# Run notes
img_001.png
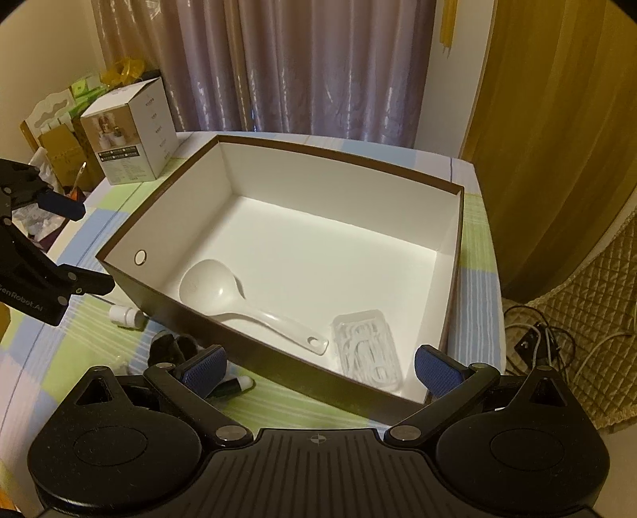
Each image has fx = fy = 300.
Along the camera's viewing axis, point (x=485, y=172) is 0.54 metres out.
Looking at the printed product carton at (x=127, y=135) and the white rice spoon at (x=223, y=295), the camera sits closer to the white rice spoon.
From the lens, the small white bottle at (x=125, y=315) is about 0.32 metres away.
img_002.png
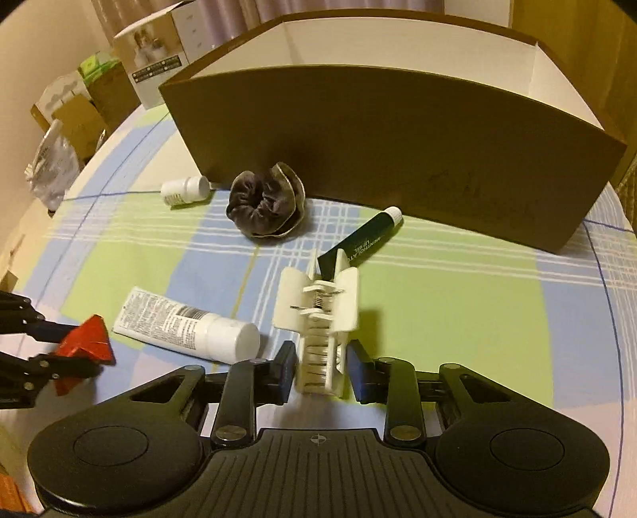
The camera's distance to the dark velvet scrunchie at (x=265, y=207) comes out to 0.21 metres.
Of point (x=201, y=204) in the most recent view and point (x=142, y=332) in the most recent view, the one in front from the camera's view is point (x=142, y=332) in the most recent view.
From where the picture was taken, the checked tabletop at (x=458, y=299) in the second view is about 0.18 metres away.
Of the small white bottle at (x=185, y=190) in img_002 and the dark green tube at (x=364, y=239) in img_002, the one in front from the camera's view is the dark green tube.
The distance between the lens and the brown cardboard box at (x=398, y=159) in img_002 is 0.18 metres.
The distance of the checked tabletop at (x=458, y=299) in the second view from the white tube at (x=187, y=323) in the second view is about 0.17 metres.
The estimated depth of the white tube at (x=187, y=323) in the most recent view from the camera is 0.17 metres.
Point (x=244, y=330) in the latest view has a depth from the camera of 0.16 metres.
